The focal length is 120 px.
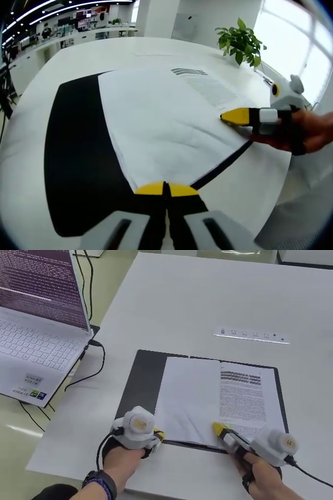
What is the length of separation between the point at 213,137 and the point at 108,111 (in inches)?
6.51

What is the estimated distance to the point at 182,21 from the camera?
8.111 feet

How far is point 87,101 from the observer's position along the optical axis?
18.7 cm

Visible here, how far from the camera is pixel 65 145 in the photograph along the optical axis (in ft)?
0.401

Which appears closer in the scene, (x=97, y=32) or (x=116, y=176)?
(x=116, y=176)

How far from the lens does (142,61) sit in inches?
14.13

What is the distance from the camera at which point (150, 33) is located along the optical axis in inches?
86.91

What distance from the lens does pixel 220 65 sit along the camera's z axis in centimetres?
53.7

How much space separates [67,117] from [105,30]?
239.8 centimetres

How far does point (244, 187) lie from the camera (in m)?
0.130

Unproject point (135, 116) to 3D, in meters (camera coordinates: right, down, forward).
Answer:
(-0.046, -0.013, 0.179)

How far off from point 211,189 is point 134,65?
35.0 centimetres

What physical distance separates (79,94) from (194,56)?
568mm

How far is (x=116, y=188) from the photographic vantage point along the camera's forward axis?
0.108 m

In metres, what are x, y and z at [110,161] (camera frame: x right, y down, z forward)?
(-0.064, 0.043, 0.127)

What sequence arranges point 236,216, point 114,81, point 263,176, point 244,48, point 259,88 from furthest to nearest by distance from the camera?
point 244,48 → point 259,88 → point 114,81 → point 263,176 → point 236,216

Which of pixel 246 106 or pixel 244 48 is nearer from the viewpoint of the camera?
pixel 246 106

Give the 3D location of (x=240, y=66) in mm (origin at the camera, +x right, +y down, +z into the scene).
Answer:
(612, -480, 788)

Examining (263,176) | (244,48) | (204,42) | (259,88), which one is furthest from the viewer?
(204,42)

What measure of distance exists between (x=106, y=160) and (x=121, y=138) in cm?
3.5

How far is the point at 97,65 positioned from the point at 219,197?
16.72 inches

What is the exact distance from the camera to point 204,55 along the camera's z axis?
0.655 meters

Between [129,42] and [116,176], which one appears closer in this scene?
[116,176]
